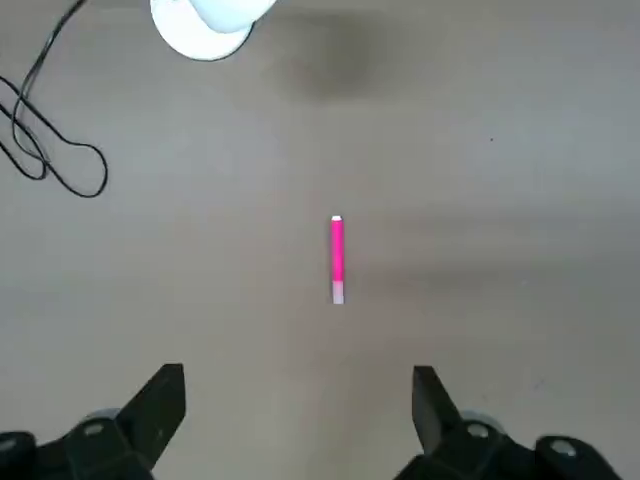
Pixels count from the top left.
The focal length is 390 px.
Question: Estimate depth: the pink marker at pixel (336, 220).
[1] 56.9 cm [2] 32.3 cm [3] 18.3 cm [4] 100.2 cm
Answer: 1

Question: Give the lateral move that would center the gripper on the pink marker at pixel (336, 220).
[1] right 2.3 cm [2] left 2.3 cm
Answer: 1

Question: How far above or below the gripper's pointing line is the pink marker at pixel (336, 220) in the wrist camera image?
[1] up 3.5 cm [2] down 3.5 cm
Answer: 1

